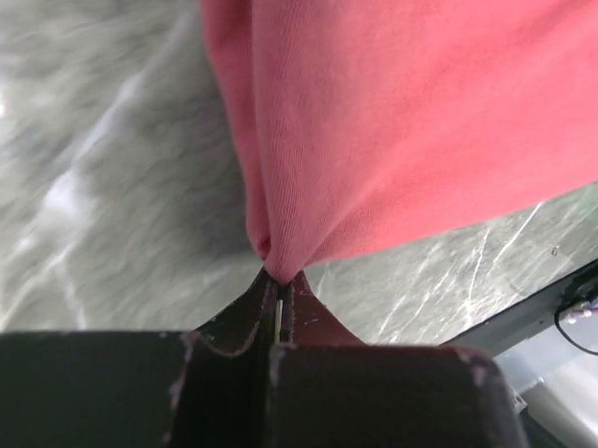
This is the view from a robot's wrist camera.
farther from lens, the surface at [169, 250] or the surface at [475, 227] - the surface at [475, 227]
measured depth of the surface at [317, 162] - 0.118 meters
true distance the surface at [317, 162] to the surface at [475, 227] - 0.143 meters
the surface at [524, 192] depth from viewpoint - 0.203 meters
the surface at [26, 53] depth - 0.080 meters
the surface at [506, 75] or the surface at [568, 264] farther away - the surface at [568, 264]
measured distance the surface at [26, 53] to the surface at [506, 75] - 0.150 meters
